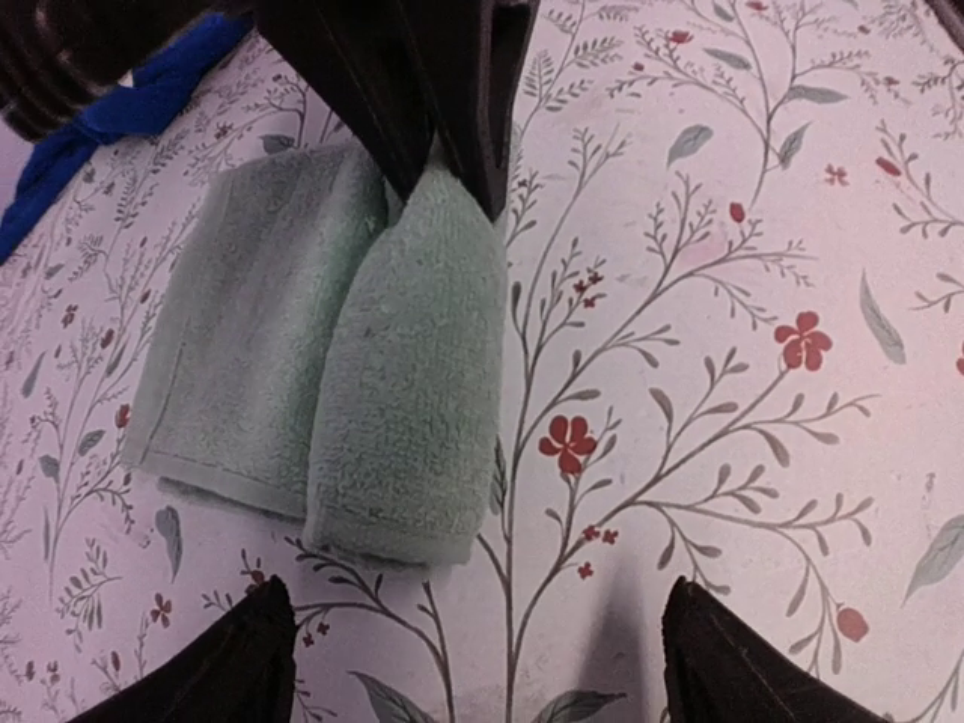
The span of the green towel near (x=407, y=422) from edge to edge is 3.9 cm.
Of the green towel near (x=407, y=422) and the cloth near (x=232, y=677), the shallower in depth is the cloth.
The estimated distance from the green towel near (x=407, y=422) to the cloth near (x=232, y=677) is 5.9 cm.
